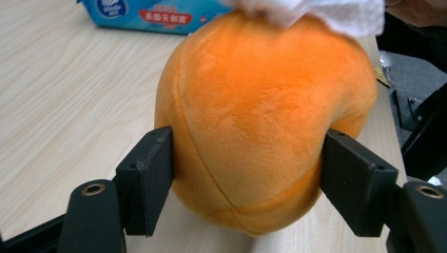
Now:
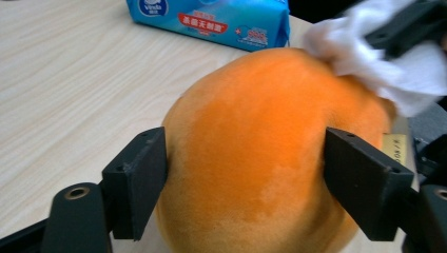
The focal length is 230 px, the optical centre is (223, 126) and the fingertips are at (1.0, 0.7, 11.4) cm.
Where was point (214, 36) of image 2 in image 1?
[180, 28]
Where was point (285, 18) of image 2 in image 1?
out of view
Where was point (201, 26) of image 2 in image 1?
[165, 20]
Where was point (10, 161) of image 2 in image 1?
out of view
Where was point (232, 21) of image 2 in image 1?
[195, 10]
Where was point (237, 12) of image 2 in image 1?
[198, 0]
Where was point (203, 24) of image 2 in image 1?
[167, 18]
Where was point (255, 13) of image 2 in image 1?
out of view
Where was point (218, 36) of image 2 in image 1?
[184, 27]
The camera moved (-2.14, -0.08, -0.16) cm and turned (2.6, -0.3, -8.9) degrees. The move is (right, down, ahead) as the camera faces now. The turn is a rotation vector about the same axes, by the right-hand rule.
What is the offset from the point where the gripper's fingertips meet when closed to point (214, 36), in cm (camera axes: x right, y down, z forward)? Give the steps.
In image 1: (180, 28)
Lens distortion: small
Without the rotation = (180, 28) rotated by (-2.6, 0.3, 8.9) degrees = (197, 35)
Disparity in x = 197 - 214 = -17 px
Pixels from centre = 197 - 223 = -26 px
Depth = (focal length * move right - pixels from centre * move ahead) / disparity = (230 * (-2.14) - (-26) * (-0.16)) / (-17) = (-492.2 - 4.16) / (-17) = -496.36 / (-17) = 29.2 cm
Right of the camera ≈ -1.2 cm
Down from the camera ≈ -11.6 cm
Offset = (right, down, depth) - fingertips = (-1.2, -11.6, 29.2) - (1.0, 0.7, 11.4) = (-2.2, -12.3, 17.8) cm
Between the fingers? no
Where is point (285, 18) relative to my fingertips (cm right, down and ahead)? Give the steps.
In image 1: out of view, so can't triangulate
Estimated depth ≈ 27.4 cm
Right of the camera = (x - centre x) * depth / focal length = (285 - 223) * 27.4 / 230 = 7.4 cm
Down from the camera = (y - centre y) * depth / focal length = (18 - 126) * 27.4 / 230 = -12.9 cm
Offset = (right, down, depth) - fingertips = (7.4, -12.9, 27.4) - (1.0, 0.7, 11.4) = (6.4, -13.6, 16.0) cm
Between the fingers? no
